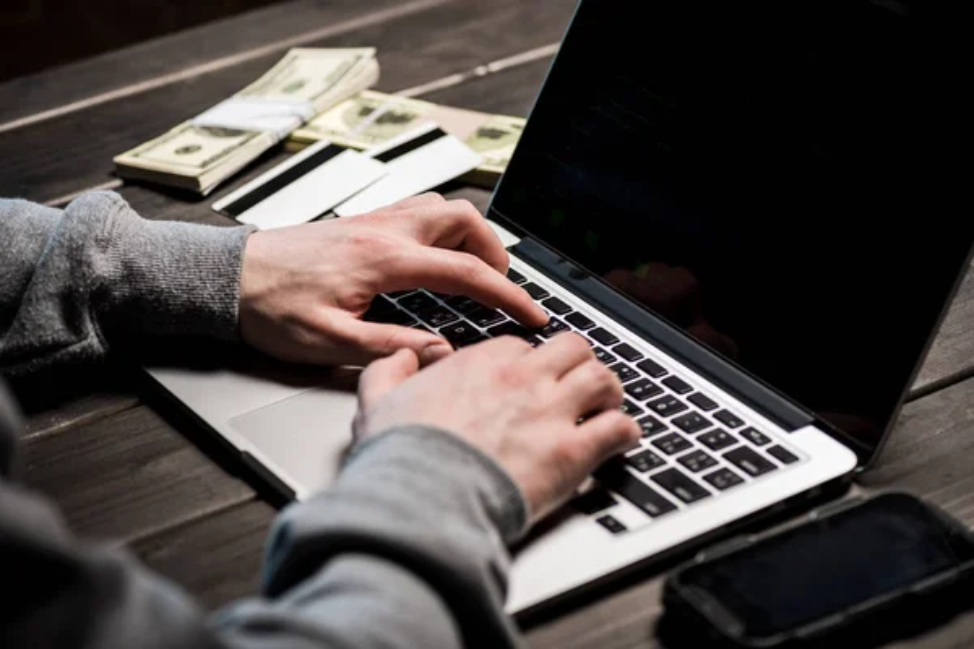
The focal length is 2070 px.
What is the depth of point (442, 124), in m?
1.16
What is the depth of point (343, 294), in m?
0.92
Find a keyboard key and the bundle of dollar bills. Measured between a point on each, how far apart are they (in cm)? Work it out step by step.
Keyboard key: pixel (633, 490), depth: about 81.4 cm
Bundle of dollar bills: pixel (250, 119), depth: about 117.2 cm
Difference across the image: about 26.4 cm
Depth difference = 117.2 - 81.4 = 35.8 cm
Distance = sqrt(difference across the image^2 + depth difference^2) = sqrt(26.4^2 + 35.8^2) = 44.5 cm
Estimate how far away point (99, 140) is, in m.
1.20
